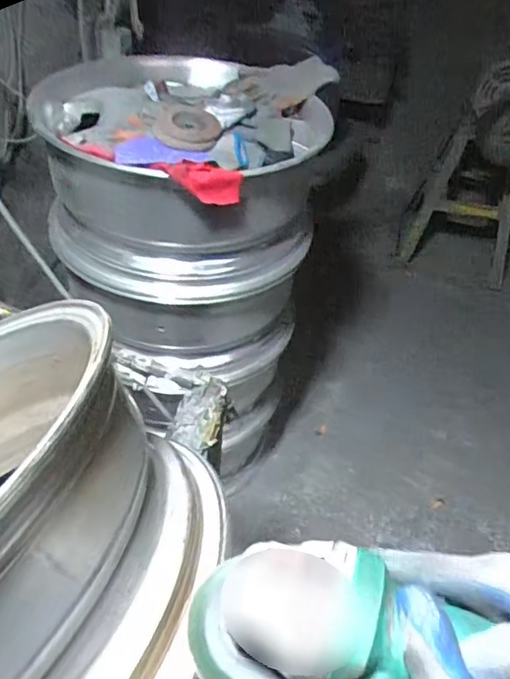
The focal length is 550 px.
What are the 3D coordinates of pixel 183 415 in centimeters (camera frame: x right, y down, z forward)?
(-8.1, 8.6, 61.4)

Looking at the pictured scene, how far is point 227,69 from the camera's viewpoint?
0.98 metres

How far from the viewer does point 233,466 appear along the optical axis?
1.32 metres

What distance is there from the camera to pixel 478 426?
5.419 feet

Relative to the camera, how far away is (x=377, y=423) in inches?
59.59

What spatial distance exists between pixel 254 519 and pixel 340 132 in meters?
1.11

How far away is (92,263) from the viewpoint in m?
0.88

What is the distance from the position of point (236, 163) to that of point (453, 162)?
124.5cm

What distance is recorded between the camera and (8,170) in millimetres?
1002

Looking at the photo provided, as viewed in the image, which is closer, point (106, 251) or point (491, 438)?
point (106, 251)

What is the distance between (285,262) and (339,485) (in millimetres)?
647

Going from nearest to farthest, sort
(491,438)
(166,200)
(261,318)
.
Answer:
1. (166,200)
2. (261,318)
3. (491,438)

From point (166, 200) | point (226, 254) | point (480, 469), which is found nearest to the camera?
point (166, 200)

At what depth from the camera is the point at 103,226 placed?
0.85 meters

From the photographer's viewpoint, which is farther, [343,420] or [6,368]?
[343,420]

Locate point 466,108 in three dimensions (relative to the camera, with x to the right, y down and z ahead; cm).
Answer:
(62.9, -68.9, 163.0)

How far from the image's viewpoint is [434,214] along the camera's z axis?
68.73 inches

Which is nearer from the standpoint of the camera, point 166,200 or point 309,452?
point 166,200

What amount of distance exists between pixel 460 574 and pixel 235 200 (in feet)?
1.87

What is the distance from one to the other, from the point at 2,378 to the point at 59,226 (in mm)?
441

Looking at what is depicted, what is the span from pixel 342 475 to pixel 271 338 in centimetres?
49.4

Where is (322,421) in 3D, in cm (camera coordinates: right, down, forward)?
(18.4, 22.4, 148.4)

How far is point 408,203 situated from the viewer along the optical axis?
179.5cm
